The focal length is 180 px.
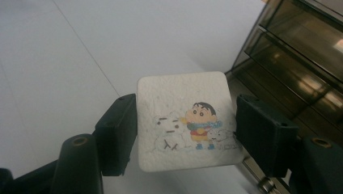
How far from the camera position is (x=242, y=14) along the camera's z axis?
288 mm

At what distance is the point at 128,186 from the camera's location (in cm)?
14.9

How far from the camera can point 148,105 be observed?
90 millimetres

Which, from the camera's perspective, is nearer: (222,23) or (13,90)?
(13,90)

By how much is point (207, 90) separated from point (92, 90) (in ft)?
0.488

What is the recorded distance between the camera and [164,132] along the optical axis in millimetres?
84

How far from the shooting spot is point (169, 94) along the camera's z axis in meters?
0.092

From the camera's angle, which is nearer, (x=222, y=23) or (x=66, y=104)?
(x=66, y=104)

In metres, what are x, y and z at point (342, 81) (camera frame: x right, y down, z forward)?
(0.125, -0.011, 0.128)

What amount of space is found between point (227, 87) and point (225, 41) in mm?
180

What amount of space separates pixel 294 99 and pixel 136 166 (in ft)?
0.579

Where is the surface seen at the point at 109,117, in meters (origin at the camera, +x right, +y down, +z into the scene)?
(-0.025, 0.008, 0.071)

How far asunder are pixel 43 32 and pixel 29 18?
4.0 cm

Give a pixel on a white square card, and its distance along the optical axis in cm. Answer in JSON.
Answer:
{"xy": [187, 119], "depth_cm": 8.6}

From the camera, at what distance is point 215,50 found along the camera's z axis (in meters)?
0.239

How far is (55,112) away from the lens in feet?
0.592

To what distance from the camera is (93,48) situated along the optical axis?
22.8 centimetres

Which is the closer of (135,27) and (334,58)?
(334,58)
